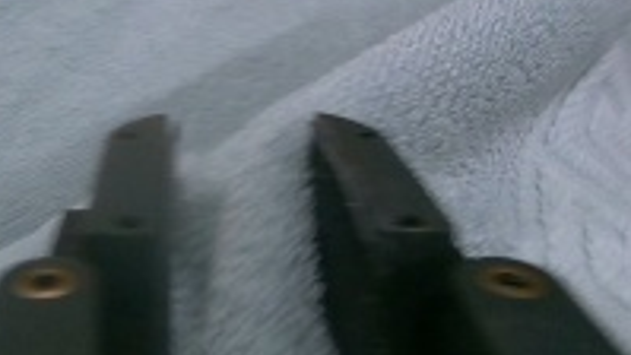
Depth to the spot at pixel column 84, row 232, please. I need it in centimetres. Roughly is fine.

7 centimetres from the camera.

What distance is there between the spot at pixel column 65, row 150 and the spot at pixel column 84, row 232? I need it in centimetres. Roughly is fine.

Looks like 13 centimetres.

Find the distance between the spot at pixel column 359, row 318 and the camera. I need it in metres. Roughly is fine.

I'd estimate 0.08 metres.

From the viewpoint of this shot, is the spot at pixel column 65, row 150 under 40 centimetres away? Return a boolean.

true

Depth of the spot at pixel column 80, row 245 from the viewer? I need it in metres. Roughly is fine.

Roughly 0.07 metres.

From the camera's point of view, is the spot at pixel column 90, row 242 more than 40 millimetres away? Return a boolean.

true

